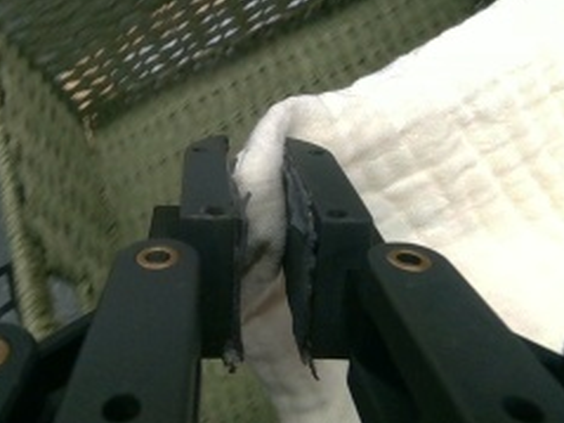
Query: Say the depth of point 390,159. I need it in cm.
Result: 12.8 cm
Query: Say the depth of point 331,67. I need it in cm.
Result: 31.0 cm
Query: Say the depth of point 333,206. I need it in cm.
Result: 8.8 cm
